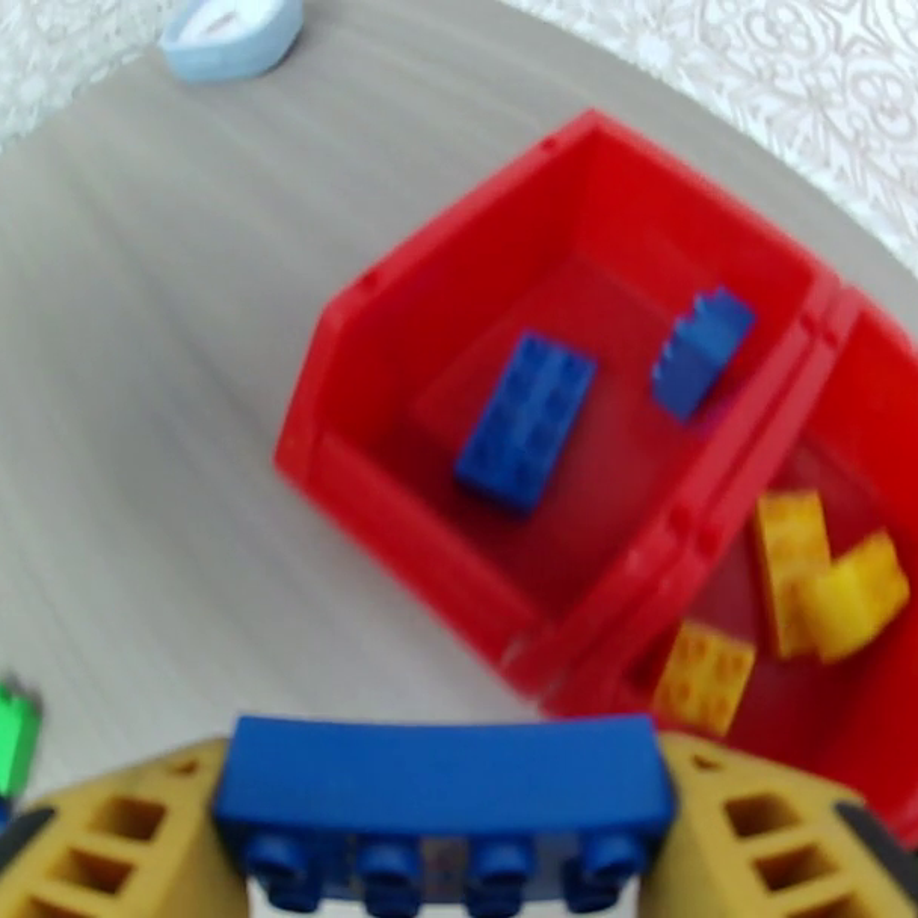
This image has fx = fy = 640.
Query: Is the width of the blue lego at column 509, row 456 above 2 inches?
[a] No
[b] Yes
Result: a
